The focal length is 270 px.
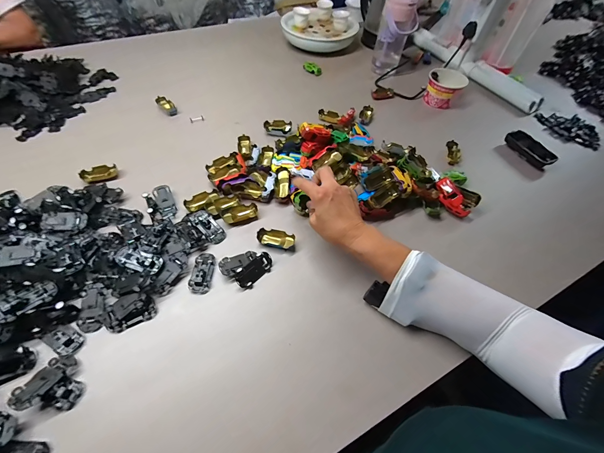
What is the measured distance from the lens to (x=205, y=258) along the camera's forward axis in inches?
17.55

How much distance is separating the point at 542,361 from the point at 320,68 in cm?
83.2

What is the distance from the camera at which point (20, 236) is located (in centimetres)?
41.6

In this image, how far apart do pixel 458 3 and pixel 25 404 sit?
1284mm

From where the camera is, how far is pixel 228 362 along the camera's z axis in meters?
0.387

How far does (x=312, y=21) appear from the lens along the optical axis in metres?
0.927

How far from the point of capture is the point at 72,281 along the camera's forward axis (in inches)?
15.47

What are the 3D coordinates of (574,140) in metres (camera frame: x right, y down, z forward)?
(0.608, -0.192, 0.612)

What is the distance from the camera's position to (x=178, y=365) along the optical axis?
1.238 feet

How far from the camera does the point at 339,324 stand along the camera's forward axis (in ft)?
1.336

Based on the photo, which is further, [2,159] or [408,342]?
[2,159]

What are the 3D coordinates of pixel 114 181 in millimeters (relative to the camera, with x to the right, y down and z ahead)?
(-370, -89, 540)

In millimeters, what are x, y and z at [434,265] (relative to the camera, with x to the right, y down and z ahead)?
(176, 52, 366)

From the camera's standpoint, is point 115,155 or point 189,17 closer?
point 115,155

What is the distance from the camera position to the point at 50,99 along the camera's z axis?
65.2cm

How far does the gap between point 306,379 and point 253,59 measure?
0.819m

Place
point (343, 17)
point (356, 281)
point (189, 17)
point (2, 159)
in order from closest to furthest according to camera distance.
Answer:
point (356, 281), point (2, 159), point (343, 17), point (189, 17)

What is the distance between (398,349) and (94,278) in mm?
456

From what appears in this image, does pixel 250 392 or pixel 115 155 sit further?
pixel 115 155

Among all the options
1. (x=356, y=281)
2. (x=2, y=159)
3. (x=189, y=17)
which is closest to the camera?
(x=356, y=281)

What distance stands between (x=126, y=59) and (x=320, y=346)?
0.936 metres

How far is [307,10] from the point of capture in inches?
34.19

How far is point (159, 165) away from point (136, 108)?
18.7 cm
